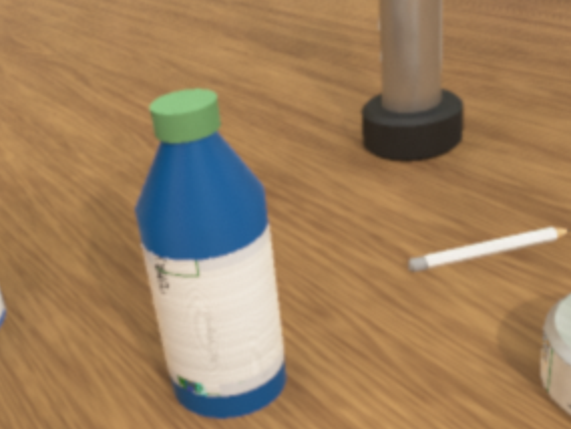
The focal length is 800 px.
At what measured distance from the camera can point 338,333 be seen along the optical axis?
17.98 inches

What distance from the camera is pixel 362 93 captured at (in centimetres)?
78.8

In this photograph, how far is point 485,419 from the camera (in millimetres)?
388

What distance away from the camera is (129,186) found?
0.661 m

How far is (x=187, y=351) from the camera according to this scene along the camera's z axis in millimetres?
384

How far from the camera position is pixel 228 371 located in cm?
38.6

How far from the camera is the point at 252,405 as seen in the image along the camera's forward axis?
401 mm

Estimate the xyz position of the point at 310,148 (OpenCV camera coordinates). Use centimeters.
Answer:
(1.9, -5.5, 68.9)

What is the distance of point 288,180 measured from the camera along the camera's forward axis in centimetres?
63.9

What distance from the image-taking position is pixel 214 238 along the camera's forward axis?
0.353 metres
